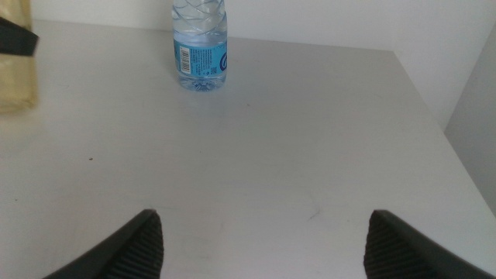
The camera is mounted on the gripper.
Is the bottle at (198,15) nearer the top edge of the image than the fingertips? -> yes
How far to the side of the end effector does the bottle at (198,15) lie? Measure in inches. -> left 2.5
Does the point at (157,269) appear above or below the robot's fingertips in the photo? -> below
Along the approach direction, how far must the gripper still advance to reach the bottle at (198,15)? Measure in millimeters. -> 329
